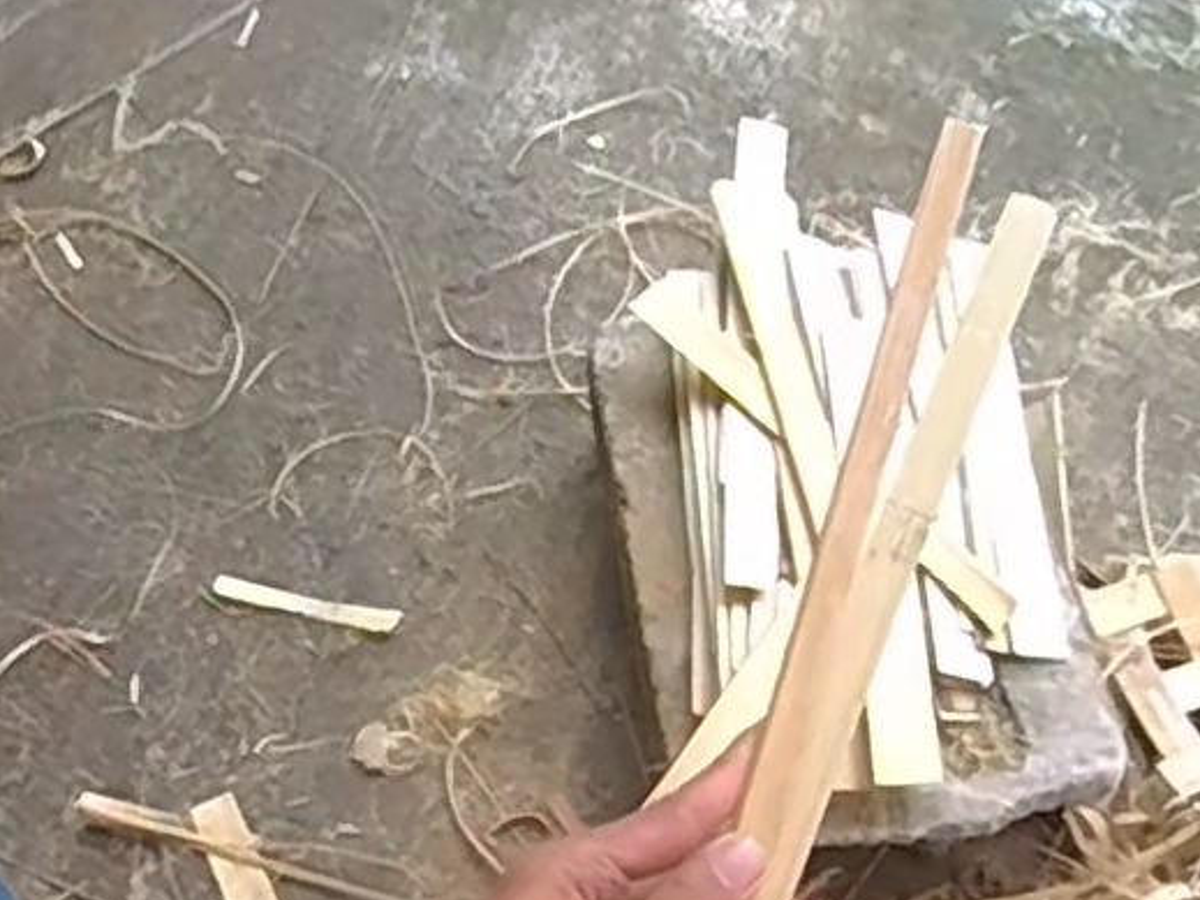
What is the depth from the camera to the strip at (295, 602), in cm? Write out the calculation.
Edges: (211, 588), (399, 626)
Real span across the line of sight ~ 10.3 cm
Apparent span = sqrt((399 - 211)**2 + (626 - 588)**2) = 192 px
Focal length ~ 1420 px
Depth = focal length * real span / apparent span = 1420 * 10.3 / 192 = 76.2 cm
